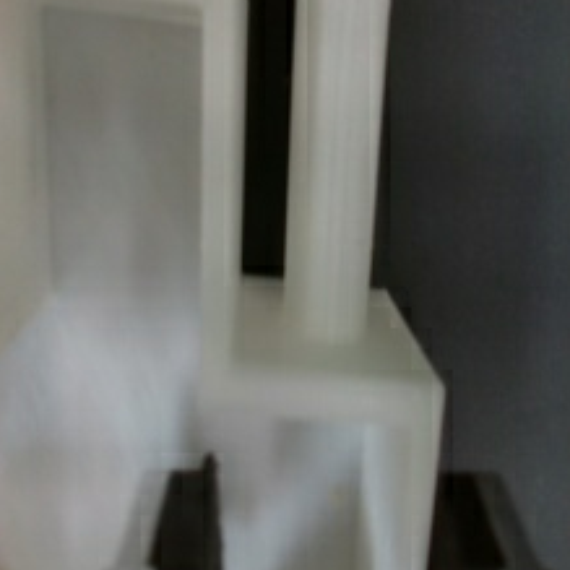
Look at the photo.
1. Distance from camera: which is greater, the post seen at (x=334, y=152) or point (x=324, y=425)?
point (x=324, y=425)
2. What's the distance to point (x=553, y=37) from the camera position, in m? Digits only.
0.080
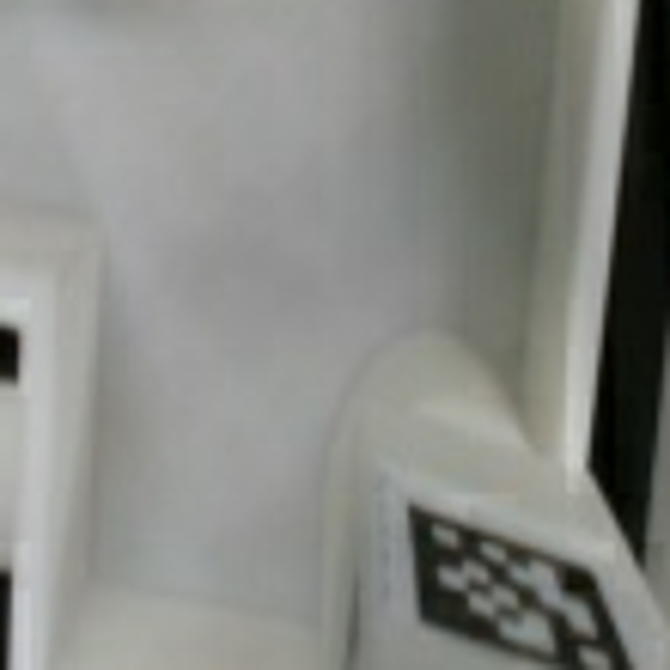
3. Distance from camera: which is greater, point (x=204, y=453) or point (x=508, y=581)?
point (x=204, y=453)
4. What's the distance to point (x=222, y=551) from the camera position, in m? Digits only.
0.151
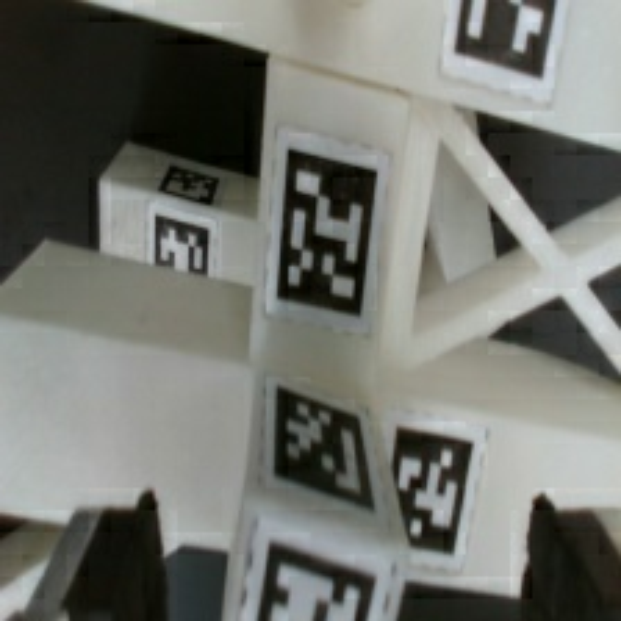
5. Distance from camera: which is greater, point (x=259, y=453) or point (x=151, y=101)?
point (x=151, y=101)
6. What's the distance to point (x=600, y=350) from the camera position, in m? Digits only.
0.220
